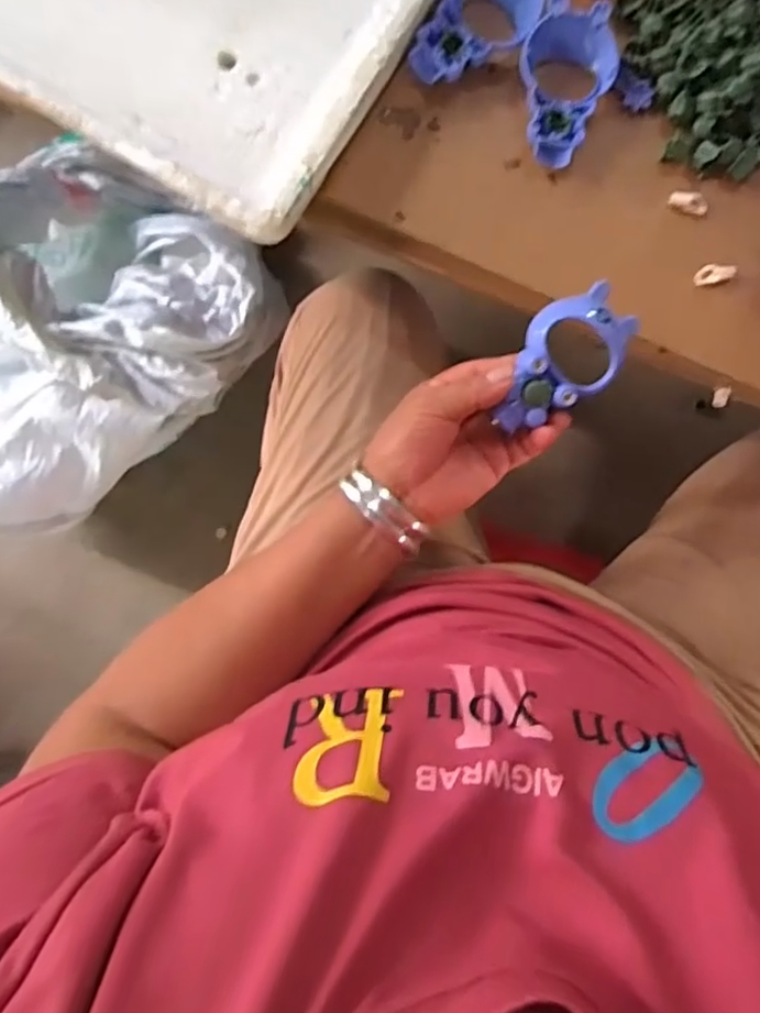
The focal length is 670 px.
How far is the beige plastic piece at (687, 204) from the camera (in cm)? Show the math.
Endpoints: (667, 200), (708, 207)
Actual size ≈ 2.8 cm
Apparent size = √((708 − 667)² + (207 − 200)²) = 42 px
Depth = focal length × actual size ÷ apparent size = 670 × 2.8 ÷ 42 = 44.7 cm
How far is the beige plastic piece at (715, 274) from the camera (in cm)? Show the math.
Endpoints: (693, 277), (737, 272)
Actual size ≈ 3.0 cm
Apparent size = √((737 − 693)² + (277 − 272)²) = 44 px
Depth = focal length × actual size ÷ apparent size = 670 × 3.0 ÷ 44 = 45.7 cm
